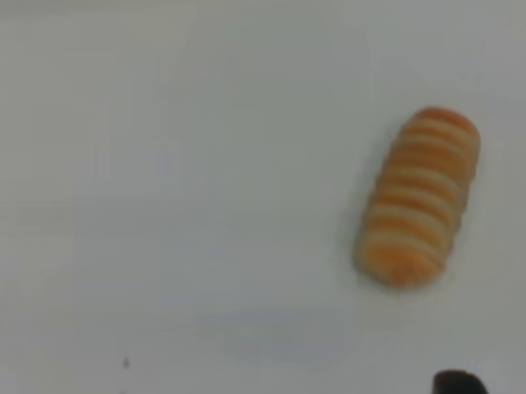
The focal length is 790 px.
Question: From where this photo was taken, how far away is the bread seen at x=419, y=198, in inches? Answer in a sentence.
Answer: The bread seen at x=419, y=198 appears at a camera distance of 20.6 inches.

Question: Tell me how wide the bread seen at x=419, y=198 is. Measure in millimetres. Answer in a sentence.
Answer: Side to side, the width of the bread seen at x=419, y=198 is about 63 millimetres.

